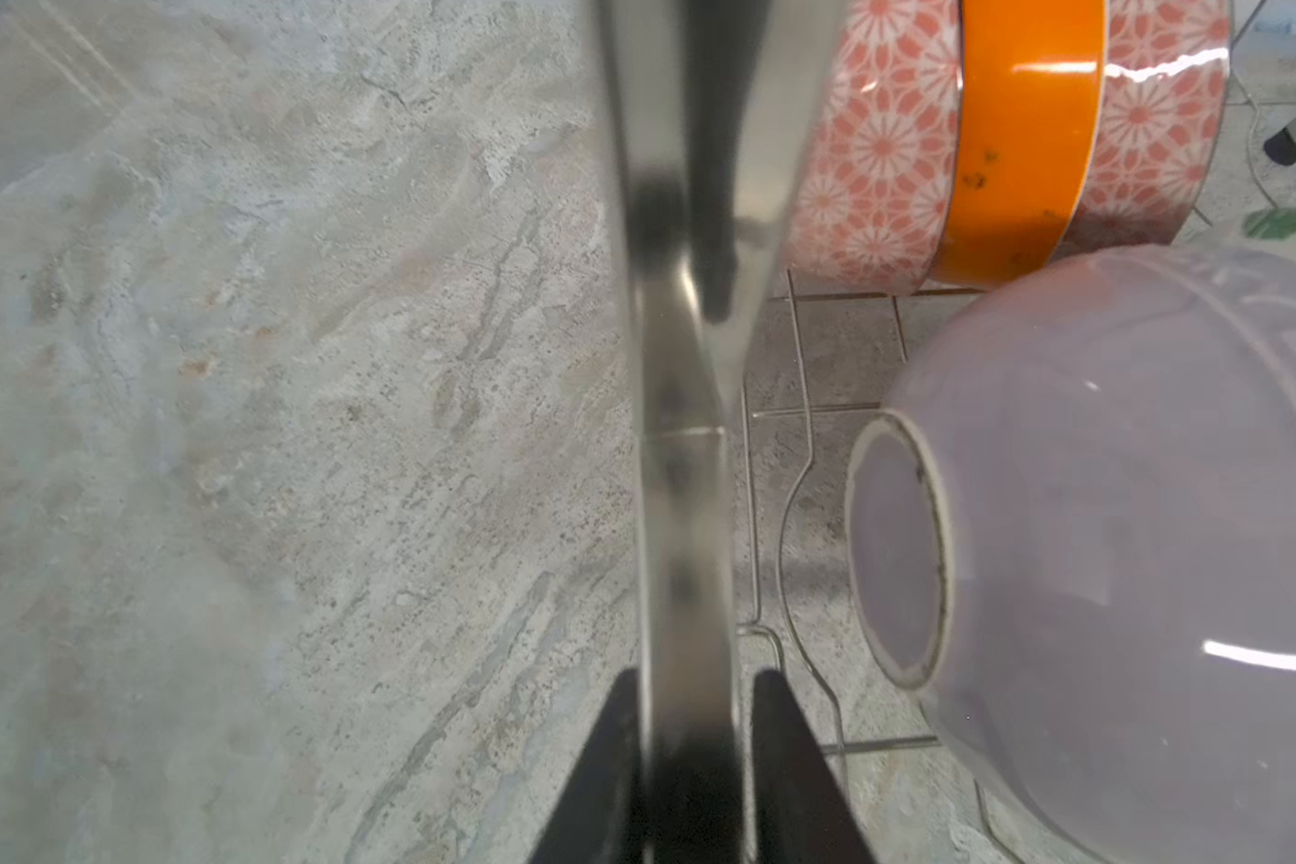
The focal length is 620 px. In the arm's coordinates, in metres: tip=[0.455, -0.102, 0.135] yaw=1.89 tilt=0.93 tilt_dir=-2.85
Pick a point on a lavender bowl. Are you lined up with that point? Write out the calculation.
Lavender bowl: at (1223, 573)
Where the gripper would land if lowered straight down: (701, 704)
Gap right in the image ≈ 0.068 m
Gap up in the image ≈ 0.015 m
Image right, in the arm's axes = (cos(yaw), sin(yaw)) = (cos(1.89), sin(1.89)) = (-0.314, 0.949)
Image up, in the arm's axes = (-sin(yaw), cos(yaw)) = (-0.949, -0.314)
Move = gap right × image right + gap up × image up = 0.068 × (-0.314, 0.949) + 0.015 × (-0.949, -0.314) = (-0.036, 0.060) m
Goal = tip + move = (0.455, -0.102) + (-0.036, 0.060) = (0.419, -0.042) m
Distance to move = √((-0.036)² + 0.060²) = 0.070 m
Lined up (within 0.02 m)? 0.070 ≥ 0.02, so no
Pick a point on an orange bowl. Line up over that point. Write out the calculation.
Orange bowl: at (1021, 41)
Where the gripper would land if lowered straight down: (701, 704)
Gap right in the image ≈ 0.060 m
Gap up in the image ≈ 0.106 m
Image right, in the arm's axes = (cos(yaw), sin(yaw)) = (cos(1.89), sin(1.89)) = (-0.314, 0.949)
Image up, in the arm's axes = (-sin(yaw), cos(yaw)) = (-0.949, -0.314)
Move = gap right × image right + gap up × image up = 0.060 × (-0.314, 0.949) + 0.106 × (-0.949, -0.314) = (-0.119, 0.024) m
Goal = tip + move = (0.455, -0.102) + (-0.119, 0.024) = (0.336, -0.078) m
Distance to move = √((-0.119)² + 0.024²) = 0.121 m
Already lined up (within 0.02 m)? 0.121 ≥ 0.02, so no
